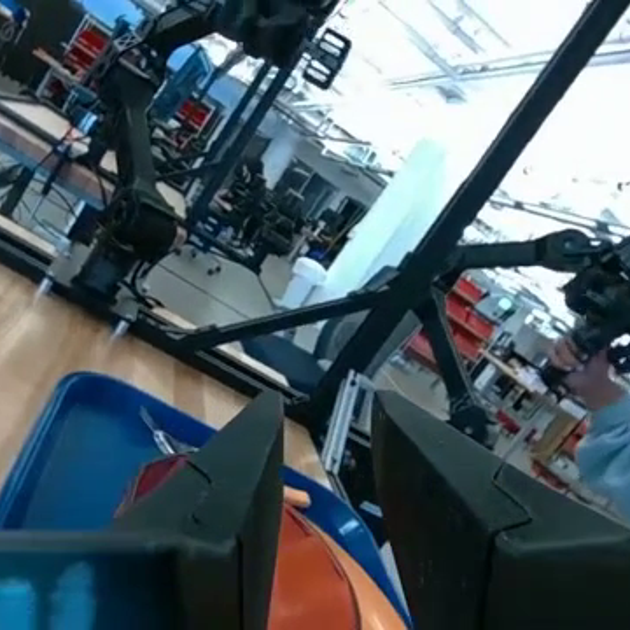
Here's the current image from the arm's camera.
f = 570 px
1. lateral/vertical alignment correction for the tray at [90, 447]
176 mm to the left; 212 mm down
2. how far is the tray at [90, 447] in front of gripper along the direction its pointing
322 mm
